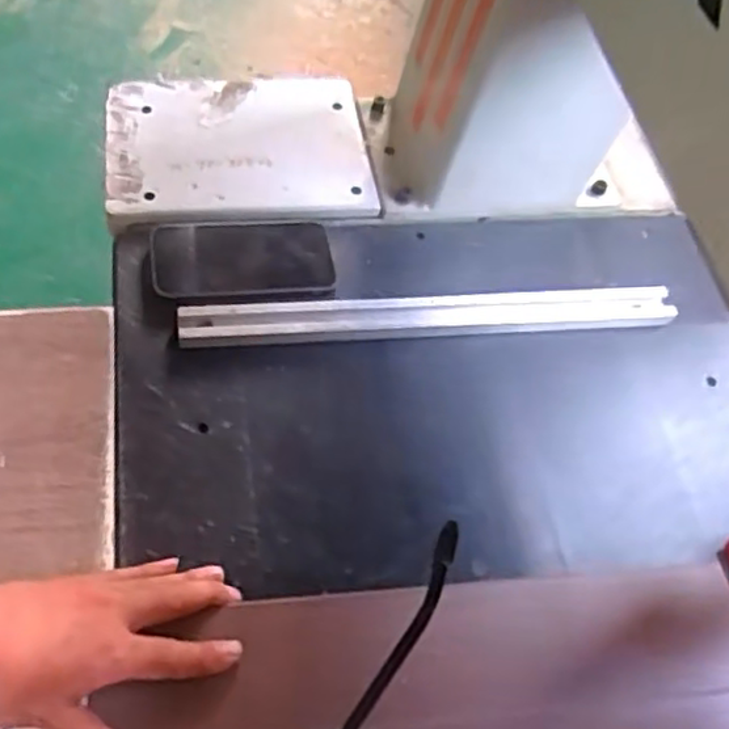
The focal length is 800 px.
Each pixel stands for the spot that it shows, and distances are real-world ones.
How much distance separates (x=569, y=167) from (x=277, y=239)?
259 mm

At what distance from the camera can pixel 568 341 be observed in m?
0.714

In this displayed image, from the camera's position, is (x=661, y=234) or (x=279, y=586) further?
(x=661, y=234)

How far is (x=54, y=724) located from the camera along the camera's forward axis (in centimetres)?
46.6

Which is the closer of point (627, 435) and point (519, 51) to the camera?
point (519, 51)

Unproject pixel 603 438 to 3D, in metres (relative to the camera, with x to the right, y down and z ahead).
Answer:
(0.184, 0.053, 0.680)

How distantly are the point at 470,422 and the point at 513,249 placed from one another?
17.5cm

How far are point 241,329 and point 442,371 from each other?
16.7 cm

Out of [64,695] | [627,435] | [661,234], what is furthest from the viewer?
[661,234]

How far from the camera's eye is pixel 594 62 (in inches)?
23.71

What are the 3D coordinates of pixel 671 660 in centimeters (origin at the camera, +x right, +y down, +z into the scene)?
(19.6, 18.8, 59.2)

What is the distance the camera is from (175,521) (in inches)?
22.48

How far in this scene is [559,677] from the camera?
56.9 cm

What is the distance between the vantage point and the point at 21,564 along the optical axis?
1.766 feet

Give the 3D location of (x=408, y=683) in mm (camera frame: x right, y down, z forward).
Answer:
(23, 194, 537)

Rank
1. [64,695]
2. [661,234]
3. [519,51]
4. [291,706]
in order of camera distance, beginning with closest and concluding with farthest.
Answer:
[64,695], [291,706], [519,51], [661,234]

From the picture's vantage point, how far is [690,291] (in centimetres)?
76.9

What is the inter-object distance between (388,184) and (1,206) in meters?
1.125

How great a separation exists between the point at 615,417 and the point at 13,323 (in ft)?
1.600

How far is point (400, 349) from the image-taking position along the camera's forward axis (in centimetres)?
67.4

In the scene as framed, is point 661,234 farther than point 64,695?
Yes

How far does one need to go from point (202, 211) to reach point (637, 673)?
46.7 cm

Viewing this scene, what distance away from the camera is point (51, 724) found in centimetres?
46.5
